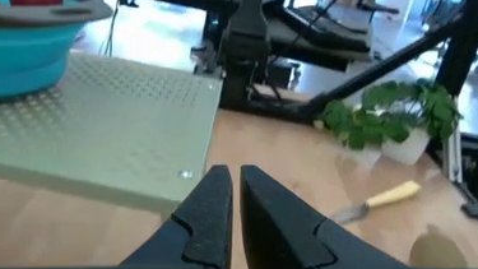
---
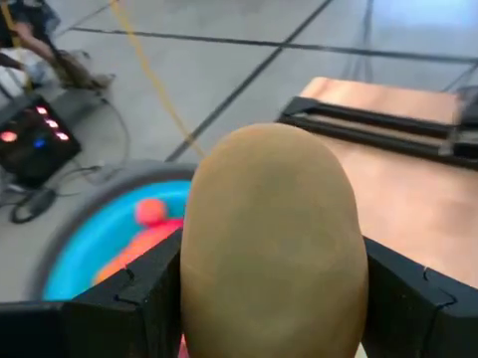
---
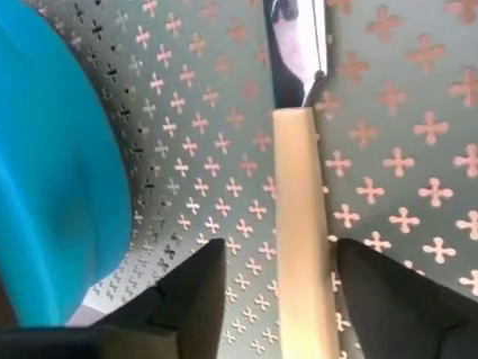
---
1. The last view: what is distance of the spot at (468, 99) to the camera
Around 69 mm.
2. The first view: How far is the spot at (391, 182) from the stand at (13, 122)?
Around 541 mm.
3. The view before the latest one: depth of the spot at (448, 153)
Around 511 mm.
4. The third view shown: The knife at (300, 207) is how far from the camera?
Around 94 mm.
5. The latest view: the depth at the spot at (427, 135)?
Around 75 mm.
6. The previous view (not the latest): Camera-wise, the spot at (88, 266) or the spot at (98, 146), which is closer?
The spot at (88, 266).
